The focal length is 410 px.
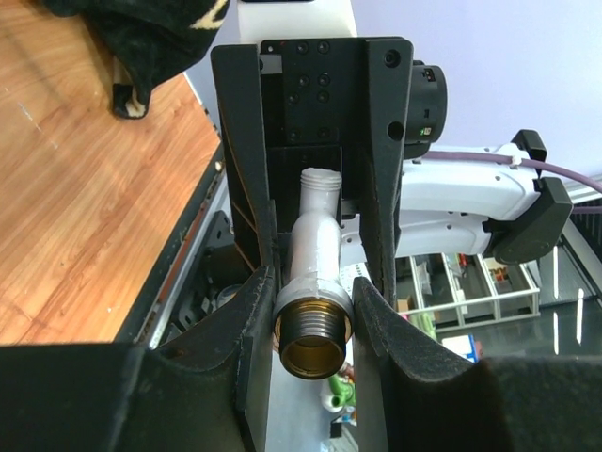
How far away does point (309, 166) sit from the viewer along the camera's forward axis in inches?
8.39

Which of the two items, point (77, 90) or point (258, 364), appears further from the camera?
point (77, 90)

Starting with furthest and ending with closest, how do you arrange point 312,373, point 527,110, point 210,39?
point 527,110 > point 210,39 > point 312,373

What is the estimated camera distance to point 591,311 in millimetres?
3870

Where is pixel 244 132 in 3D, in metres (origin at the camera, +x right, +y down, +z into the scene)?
(-0.025, -0.041, 0.180)

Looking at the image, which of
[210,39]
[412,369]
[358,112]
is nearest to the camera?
[412,369]

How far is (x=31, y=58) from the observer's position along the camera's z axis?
34.9 cm

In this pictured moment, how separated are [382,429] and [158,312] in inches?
15.64

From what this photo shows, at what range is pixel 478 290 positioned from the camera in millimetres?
4152

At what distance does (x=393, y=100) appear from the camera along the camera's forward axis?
185mm

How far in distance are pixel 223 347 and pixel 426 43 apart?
2.152ft

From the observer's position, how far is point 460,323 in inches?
162.21

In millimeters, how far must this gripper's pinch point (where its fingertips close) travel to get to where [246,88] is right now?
91

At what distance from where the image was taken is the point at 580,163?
710 millimetres

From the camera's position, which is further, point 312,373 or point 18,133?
point 18,133

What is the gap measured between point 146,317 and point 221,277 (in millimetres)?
109

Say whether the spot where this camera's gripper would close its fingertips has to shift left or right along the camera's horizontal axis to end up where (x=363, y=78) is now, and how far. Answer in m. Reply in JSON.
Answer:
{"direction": "right", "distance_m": 0.024}

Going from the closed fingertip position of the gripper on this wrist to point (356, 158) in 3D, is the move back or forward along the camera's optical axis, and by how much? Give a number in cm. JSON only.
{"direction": "forward", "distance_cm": 6.2}

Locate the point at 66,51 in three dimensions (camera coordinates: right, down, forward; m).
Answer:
(-0.221, -0.165, 0.390)

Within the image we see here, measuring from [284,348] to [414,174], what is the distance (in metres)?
0.27

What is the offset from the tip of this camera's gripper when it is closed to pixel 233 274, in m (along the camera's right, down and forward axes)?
(-0.086, 0.039, 0.344)

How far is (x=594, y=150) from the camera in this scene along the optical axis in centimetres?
69.2

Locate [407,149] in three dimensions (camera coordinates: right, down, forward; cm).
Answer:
(8.4, -6.0, 31.4)

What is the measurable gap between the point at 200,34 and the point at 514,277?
4372 millimetres

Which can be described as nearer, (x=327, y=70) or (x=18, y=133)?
(x=327, y=70)

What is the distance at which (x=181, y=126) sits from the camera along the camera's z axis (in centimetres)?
55.4

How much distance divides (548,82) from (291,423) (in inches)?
26.88
